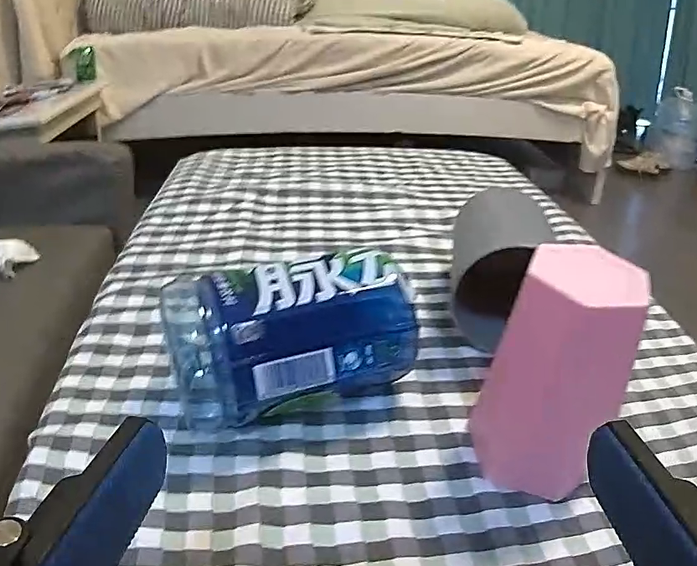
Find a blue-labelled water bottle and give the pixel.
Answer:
[295,343]

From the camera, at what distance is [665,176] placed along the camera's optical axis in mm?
2319

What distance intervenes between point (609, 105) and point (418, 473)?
1.86m

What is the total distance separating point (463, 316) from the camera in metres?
0.30

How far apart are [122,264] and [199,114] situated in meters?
1.36

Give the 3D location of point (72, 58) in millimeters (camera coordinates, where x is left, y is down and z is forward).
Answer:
(879, -701, 1349)

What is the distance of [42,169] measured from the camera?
0.85 metres

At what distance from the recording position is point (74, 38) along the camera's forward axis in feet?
4.79

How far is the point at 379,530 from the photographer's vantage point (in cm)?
18.7

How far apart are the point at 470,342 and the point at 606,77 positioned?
1.75 metres

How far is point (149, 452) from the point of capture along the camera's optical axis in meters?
0.10

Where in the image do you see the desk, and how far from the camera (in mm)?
(362, 550), 179 mm

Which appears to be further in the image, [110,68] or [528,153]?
[528,153]

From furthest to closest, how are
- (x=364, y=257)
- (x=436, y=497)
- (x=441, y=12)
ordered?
(x=441, y=12), (x=364, y=257), (x=436, y=497)

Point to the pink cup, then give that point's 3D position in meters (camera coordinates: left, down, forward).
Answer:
[559, 370], at (-0.076, 0.032, 0.174)

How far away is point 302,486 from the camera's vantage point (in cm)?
20.5

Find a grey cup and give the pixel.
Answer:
(493, 265)

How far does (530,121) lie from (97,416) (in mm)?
1745

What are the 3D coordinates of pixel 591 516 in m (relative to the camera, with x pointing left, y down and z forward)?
(-0.102, 0.101, 0.187)

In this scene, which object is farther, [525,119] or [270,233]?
[525,119]

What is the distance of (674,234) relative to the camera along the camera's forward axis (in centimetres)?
168.7
